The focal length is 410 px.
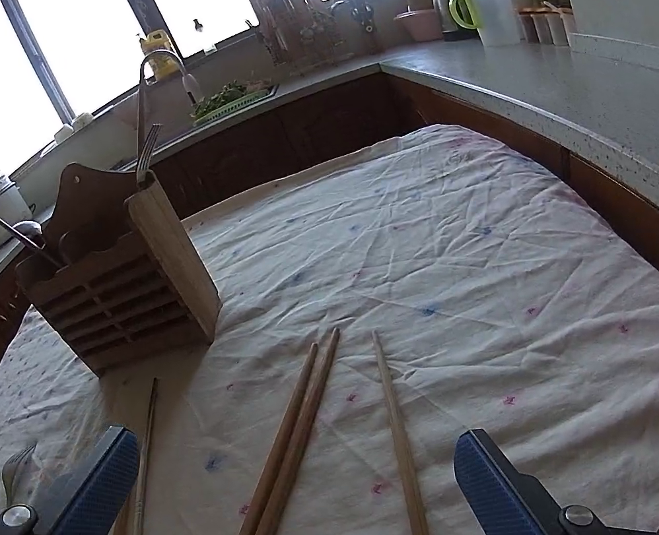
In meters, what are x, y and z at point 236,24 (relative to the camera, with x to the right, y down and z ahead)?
(-0.402, -1.159, 1.638)

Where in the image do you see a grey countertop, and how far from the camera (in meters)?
[584, 82], 0.440 meters

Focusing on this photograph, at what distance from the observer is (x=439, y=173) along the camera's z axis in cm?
44.2

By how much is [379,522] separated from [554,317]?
0.159 m

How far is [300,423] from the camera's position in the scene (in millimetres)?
225

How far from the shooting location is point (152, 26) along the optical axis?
62.54 inches

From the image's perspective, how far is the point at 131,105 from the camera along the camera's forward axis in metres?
1.608

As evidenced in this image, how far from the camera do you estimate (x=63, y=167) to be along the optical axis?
172.2 cm

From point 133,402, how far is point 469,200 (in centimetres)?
35.2

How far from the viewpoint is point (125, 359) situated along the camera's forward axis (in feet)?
1.112

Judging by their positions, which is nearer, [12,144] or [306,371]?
[306,371]

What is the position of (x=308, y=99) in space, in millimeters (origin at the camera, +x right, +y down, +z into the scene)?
(-56, -525, 1197)

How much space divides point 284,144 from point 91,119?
1.168 metres

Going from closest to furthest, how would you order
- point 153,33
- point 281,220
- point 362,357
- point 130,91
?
point 362,357 < point 281,220 < point 153,33 < point 130,91

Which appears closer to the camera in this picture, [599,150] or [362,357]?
[362,357]

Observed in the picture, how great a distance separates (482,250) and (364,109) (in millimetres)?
1036

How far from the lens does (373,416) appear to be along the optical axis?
21.7 centimetres

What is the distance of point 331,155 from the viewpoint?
1298 millimetres
